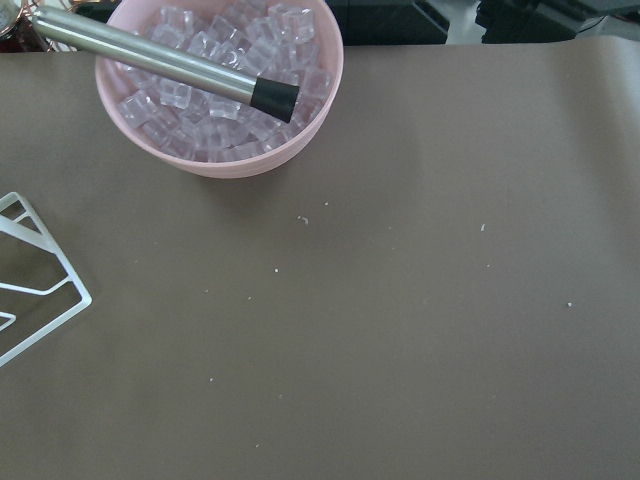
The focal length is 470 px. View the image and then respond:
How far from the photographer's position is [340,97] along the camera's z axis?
47.0 centimetres

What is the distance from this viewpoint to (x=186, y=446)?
0.382m

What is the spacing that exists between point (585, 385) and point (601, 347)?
0.037 metres

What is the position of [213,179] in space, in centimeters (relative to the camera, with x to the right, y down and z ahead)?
(-10.2, -6.1, 44.6)

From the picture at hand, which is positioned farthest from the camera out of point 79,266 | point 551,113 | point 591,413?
point 551,113

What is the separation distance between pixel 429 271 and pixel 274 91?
206 millimetres

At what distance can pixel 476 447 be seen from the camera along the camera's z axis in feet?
1.253

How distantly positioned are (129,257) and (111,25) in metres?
0.197

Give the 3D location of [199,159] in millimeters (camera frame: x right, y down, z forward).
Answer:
(-102, -70, 392)

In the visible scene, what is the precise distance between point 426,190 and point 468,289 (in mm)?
100

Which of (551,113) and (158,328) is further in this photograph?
(551,113)

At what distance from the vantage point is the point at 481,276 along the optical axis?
1.378ft

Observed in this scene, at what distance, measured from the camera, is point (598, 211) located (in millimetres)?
437

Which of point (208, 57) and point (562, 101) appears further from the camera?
point (562, 101)

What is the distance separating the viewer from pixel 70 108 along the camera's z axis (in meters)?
0.466

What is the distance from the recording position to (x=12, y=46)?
0.485 meters

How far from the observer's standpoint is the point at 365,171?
448mm

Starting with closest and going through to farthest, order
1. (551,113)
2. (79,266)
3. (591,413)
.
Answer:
1. (591,413)
2. (79,266)
3. (551,113)

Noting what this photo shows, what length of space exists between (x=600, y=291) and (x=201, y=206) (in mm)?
372

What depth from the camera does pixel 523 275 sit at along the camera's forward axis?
0.420 metres

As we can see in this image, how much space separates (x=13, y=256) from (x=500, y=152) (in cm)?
46.8

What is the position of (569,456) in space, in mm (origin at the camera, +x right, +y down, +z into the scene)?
(204, 175, 379)

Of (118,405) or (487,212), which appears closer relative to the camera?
(118,405)
